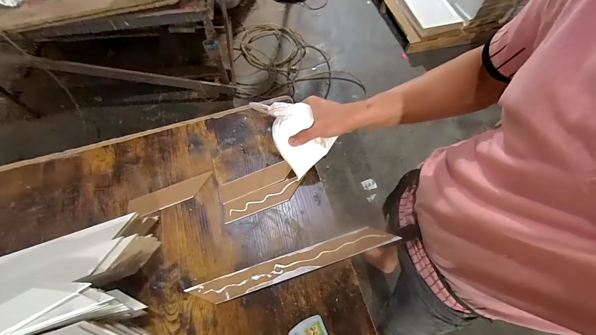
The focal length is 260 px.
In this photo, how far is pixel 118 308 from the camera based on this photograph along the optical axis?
0.372m

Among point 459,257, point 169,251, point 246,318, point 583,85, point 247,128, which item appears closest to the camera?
point 583,85

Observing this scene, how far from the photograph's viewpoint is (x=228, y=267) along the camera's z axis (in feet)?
1.490

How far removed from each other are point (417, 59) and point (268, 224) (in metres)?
2.160

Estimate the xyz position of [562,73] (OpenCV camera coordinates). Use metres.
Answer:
(0.218, -0.078, 0.214)

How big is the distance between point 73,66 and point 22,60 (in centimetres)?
19.0

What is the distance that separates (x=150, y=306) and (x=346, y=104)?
47.8 centimetres

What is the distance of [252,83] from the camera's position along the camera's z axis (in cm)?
187.9

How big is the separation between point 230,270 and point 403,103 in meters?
0.413

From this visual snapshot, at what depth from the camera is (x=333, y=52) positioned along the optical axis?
209.4 cm

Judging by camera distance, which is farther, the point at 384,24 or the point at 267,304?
the point at 384,24

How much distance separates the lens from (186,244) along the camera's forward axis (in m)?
0.476

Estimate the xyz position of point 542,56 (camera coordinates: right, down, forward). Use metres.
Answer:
(0.225, -0.102, 0.239)

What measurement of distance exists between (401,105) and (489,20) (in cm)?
238.1

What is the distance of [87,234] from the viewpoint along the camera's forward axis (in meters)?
0.409

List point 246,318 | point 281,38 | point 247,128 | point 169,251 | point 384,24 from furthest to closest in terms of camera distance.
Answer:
point 384,24, point 281,38, point 247,128, point 169,251, point 246,318

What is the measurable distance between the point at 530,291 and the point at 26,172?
2.787 feet

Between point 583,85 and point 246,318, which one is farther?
point 246,318

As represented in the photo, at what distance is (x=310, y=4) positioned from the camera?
96.71 inches

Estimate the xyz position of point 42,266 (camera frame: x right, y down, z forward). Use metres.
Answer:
(-0.382, 0.148, 0.388)

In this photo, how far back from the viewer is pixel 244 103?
1.905m

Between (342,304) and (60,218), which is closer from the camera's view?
(342,304)

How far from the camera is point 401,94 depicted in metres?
0.443
